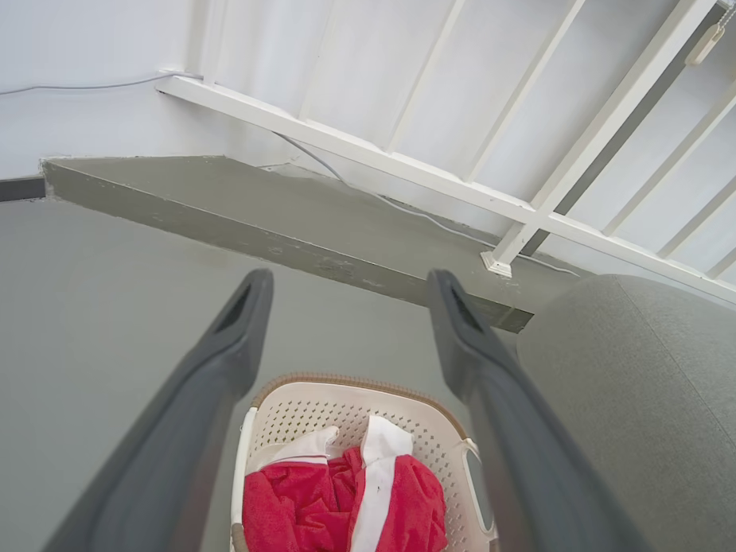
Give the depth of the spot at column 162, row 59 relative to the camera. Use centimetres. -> 64.5 cm
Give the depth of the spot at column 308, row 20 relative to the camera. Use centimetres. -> 78.9 cm
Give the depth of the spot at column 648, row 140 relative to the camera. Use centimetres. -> 99.6 cm
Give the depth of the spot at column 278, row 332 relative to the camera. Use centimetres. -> 66.9 cm
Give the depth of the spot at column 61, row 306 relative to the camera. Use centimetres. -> 53.8 cm
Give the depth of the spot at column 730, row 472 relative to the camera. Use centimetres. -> 40.4 cm
